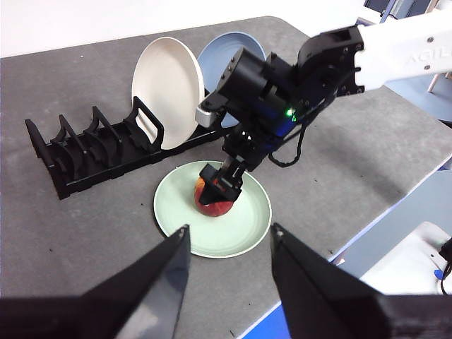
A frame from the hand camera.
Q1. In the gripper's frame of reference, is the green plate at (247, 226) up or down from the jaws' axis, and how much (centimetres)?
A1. 21.0 cm down.

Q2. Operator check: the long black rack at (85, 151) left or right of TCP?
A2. Left.

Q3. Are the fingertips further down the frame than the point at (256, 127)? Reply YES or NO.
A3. YES.

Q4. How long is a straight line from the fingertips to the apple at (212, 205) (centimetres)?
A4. Approx. 37.7 cm.

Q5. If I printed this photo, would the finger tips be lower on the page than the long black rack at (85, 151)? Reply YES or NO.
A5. YES.

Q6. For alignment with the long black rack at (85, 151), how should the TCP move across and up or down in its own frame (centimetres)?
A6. 22.8 cm left; 7.8 cm down.

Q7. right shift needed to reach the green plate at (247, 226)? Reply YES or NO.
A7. YES.

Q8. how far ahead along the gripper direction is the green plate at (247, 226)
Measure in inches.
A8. Approx. 14.3 in.

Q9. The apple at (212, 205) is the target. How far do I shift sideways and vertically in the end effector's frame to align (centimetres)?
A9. 2.9 cm left; 15.8 cm down.

